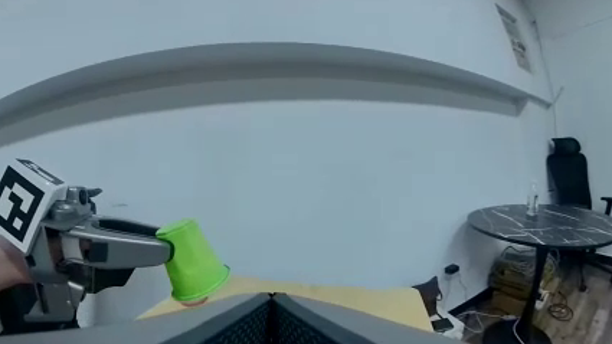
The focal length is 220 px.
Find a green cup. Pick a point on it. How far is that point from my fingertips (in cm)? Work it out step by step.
Where the fingertips would meet: at (262, 290), depth ≈ 10.7 cm
Green cup: at (190, 261), depth ≈ 21.0 cm
Forward = object depth - fingertip depth = 21.0 - 10.7 = 10.3 cm
Right of the fingertips ≈ -8.1 cm
Down from the fingertips ≈ 2.2 cm
Distance = sqrt(forward^2 + right^2 + down^2) = sqrt(10.3^2 + (-8.1)^2 + 2.2^2) = 13.3 cm
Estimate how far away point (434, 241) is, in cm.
97.2
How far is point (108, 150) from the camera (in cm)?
71.2
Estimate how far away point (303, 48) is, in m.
0.692
